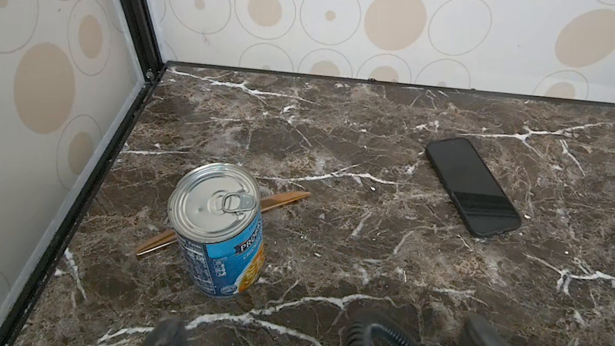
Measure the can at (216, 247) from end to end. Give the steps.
Real size ≈ 13.0 cm
Edges: (210, 164), (221, 297)
Size in the image = √((221 − 210)² + (297 − 164)²) = 133 px
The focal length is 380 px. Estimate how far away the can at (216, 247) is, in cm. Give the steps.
Depth = focal length × real size ÷ size in the image = 380 × 13.0 ÷ 133 = 37.1 cm
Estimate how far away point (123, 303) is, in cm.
39.4
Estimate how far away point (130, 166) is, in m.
0.516
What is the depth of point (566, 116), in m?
0.649
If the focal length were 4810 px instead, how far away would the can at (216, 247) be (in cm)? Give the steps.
Depth = focal length × real size ÷ size in the image = 4810 × 13.0 ÷ 133 = 470.2 cm
